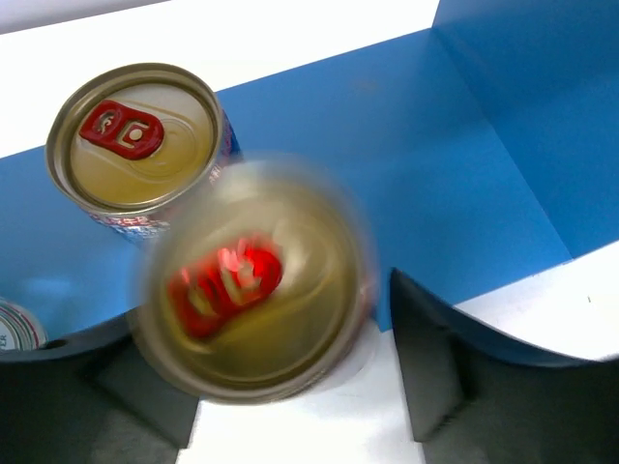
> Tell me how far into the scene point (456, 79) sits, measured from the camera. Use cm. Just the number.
27.1
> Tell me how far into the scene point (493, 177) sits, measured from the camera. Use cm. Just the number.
24.4
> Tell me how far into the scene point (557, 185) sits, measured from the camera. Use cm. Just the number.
21.6
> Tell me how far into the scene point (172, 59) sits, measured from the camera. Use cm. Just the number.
29.7
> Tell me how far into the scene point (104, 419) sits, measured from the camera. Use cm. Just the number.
6.8
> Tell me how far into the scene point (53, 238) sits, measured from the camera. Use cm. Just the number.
24.2
